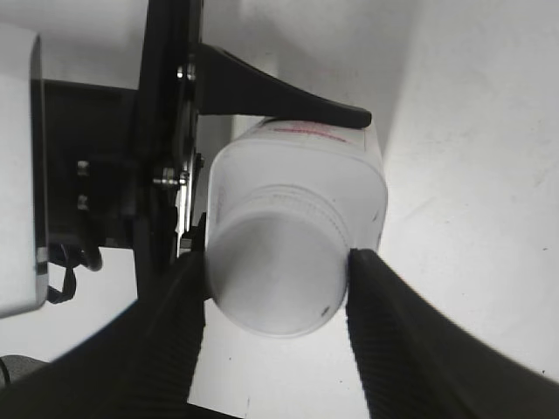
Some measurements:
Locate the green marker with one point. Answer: No green marker in view, so I can't say.
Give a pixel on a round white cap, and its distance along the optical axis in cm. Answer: column 275, row 271, 11.5 cm
